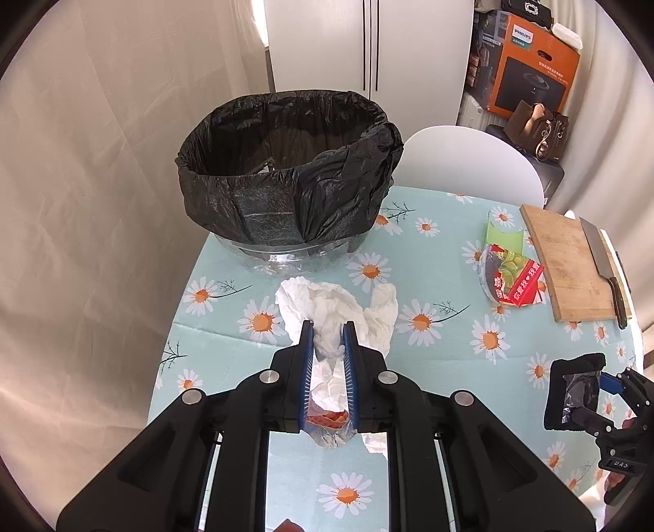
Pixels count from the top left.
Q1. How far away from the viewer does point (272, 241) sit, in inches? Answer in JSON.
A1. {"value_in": 9.2}

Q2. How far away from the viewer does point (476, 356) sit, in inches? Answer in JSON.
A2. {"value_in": 10.4}

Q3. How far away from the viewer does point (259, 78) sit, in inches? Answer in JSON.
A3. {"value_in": 35.2}

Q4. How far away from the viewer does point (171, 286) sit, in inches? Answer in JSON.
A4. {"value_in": 22.0}

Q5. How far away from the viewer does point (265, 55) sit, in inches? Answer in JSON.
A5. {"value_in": 35.0}

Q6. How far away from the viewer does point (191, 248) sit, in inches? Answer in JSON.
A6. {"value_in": 25.1}

